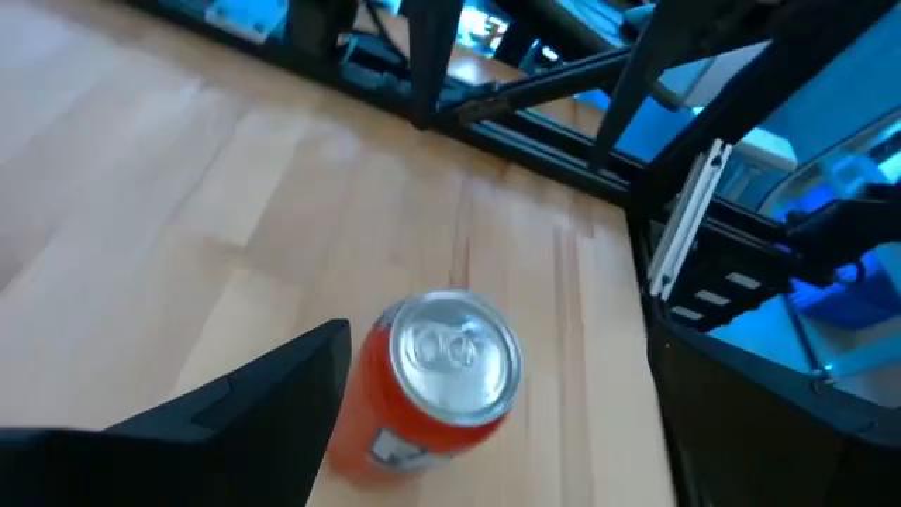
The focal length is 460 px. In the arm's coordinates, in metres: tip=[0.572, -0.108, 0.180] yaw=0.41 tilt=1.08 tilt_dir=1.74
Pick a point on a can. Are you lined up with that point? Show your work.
Can: pixel (432, 382)
Spot straight below the gripper: (405, 426)
Gap right in the image ≈ 0.006 m
Gap up in the image ≈ 0.013 m
Image right, in the arm's axes = (cos(yaw), sin(yaw)) = (cos(0.41), sin(0.41)) = (0.917, 0.399)
Image up, in the arm's axes = (-sin(yaw), cos(yaw)) = (-0.399, 0.917)
Move = gap right × image right + gap up × image up = 0.006 × (0.917, 0.399) + 0.013 × (-0.399, 0.917) = (0.000, 0.014) m
Target = tip + move = (0.572, -0.108) + (0.000, 0.014) = (0.572, -0.094) m
Distance to move = √(0.000² + 0.014²) = 0.014 m
Lined up (within 0.02 m)? 0.014 < 0.02, so yes
